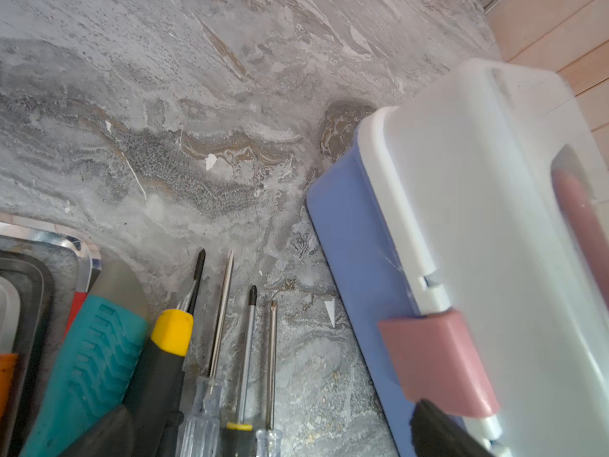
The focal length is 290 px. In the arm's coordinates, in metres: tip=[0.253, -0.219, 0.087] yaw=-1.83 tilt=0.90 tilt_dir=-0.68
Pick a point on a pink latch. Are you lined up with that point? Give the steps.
Pink latch: pixel (440, 359)
Spot straight below the gripper: (209, 397)
Gap right in the picture ~ 0.101 m
Gap up in the picture ~ 0.017 m
Picture right, in the arm's axes = (cos(yaw), sin(yaw)) = (cos(-1.83), sin(-1.83)) = (-0.256, -0.967)
Picture up, in the arm's axes = (-sin(yaw), cos(yaw)) = (0.967, -0.256)
Move = gap right * picture right + gap up * picture up = 0.101 * (-0.256, -0.967) + 0.017 * (0.967, -0.256) = (-0.009, -0.102) m
Target = tip + move = (0.253, -0.219) + (-0.009, -0.102) = (0.244, -0.321) m
Distance to move = sqrt((-0.009)**2 + (-0.102)**2) = 0.102 m
Lined up (within 0.02 m)? 0.102 >= 0.02, so no
